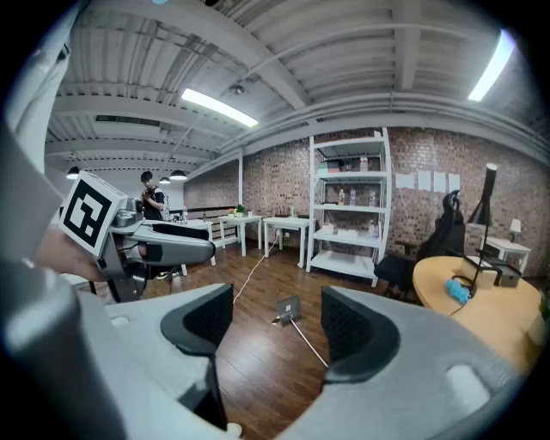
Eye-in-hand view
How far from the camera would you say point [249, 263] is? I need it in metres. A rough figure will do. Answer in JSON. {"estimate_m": 2.0}
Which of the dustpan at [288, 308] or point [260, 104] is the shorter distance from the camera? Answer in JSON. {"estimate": "dustpan at [288, 308]"}
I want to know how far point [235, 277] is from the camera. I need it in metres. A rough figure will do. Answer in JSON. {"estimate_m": 1.6}
